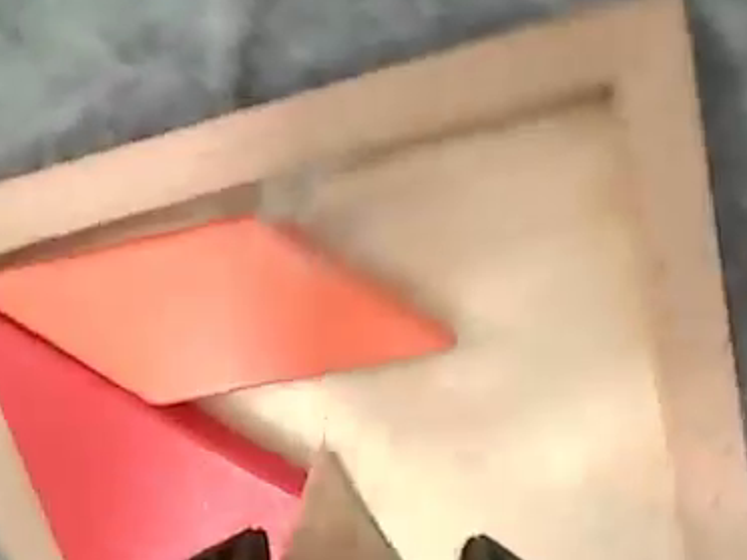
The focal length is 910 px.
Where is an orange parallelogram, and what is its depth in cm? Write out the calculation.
Pixel: (207, 308)
Opposite edges: (194, 228), (224, 390)
Span in pixels = √((224 − 194)² + (390 − 228)²) = 165 px
Physical span ≈ 2.6 cm
Depth = focal length × physical span / span in pixels = 910 × 2.6 / 165 = 14.3 cm
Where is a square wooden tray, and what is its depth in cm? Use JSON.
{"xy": [697, 300], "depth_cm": 13.1}
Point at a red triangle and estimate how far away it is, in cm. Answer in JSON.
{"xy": [115, 472], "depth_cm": 15.4}
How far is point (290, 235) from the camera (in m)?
0.140
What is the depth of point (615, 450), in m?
0.148
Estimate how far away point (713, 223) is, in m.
0.135
